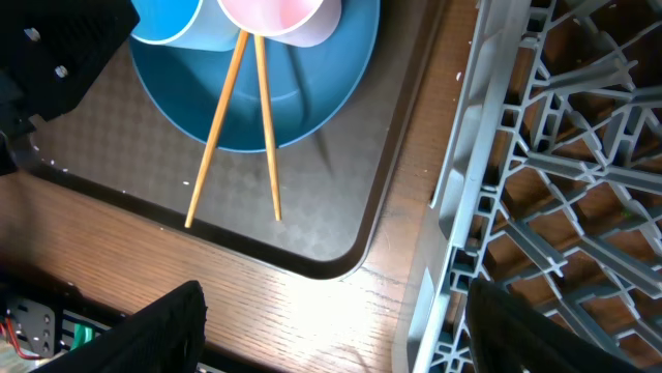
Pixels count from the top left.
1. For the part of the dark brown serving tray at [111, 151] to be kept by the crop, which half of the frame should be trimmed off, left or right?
right
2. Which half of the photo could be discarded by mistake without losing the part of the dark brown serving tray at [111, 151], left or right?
right
